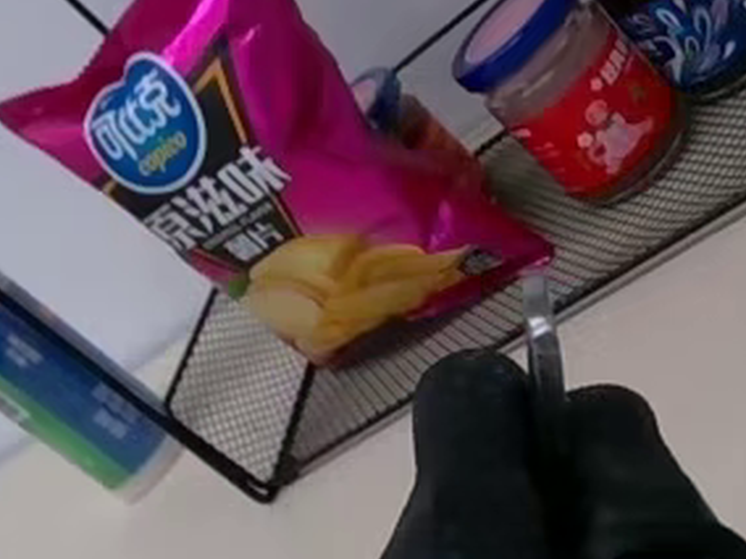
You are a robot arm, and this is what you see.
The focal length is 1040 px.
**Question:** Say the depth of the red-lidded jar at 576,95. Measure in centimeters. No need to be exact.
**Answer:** approximately 38 cm

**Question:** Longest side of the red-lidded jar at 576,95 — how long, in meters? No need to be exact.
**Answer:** approximately 0.09 m

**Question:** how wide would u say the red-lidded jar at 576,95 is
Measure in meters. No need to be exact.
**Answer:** approximately 0.05 m

